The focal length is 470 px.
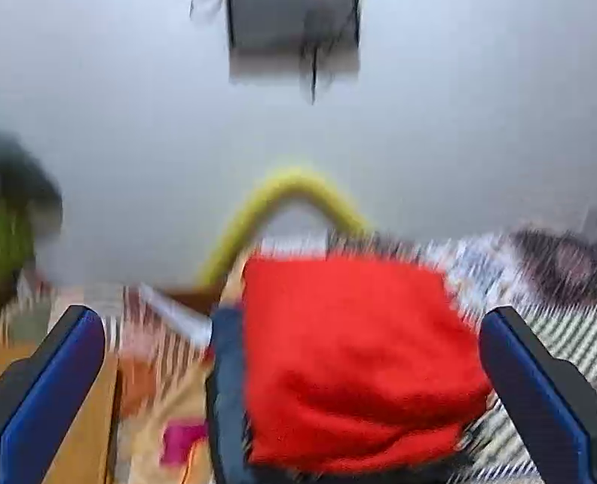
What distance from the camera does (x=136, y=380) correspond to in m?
0.86

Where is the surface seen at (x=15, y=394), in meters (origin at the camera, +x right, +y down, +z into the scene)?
(-0.060, 0.035, 0.082)

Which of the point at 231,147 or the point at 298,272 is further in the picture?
the point at 231,147

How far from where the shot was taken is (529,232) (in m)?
0.90

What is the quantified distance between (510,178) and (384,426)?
1.41 meters

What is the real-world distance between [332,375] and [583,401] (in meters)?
0.28

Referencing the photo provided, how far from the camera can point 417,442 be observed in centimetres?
36.4

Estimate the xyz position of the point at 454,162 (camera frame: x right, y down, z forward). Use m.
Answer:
(0.530, -0.260, 1.492)

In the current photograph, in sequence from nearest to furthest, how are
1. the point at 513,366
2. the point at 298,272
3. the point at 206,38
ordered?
1. the point at 513,366
2. the point at 298,272
3. the point at 206,38

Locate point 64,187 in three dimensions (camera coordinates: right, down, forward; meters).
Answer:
(-0.802, -0.169, 1.444)

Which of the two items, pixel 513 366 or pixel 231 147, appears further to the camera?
pixel 231 147

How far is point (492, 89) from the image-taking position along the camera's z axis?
1382 mm

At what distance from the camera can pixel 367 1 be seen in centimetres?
124.4

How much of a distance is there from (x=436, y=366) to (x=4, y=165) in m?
1.33

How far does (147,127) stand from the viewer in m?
1.38

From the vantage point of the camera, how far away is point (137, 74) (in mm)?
1302

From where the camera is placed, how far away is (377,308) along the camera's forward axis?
42.3cm

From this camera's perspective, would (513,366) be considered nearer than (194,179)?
Yes

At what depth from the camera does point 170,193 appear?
1.48m

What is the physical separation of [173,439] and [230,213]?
1.00 metres

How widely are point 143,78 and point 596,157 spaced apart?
5.468 feet

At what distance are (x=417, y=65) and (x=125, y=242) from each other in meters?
1.14

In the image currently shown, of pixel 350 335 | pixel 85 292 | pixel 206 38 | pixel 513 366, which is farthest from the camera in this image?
pixel 206 38
